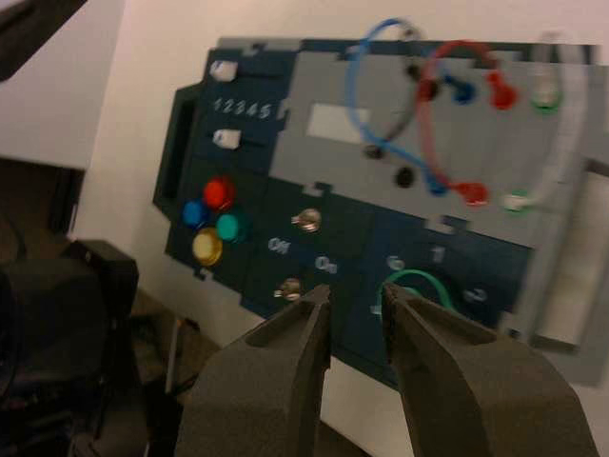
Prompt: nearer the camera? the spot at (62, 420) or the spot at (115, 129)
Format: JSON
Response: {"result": "spot at (62, 420)"}

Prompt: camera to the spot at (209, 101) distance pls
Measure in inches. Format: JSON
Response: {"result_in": 14.8}

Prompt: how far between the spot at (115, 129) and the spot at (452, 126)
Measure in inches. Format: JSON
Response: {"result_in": 22.0}

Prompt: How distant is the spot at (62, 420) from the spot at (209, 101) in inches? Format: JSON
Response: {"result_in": 14.2}

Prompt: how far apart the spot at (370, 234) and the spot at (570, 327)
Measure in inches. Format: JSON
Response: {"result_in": 6.0}

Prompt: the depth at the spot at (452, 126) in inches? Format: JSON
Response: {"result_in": 9.5}

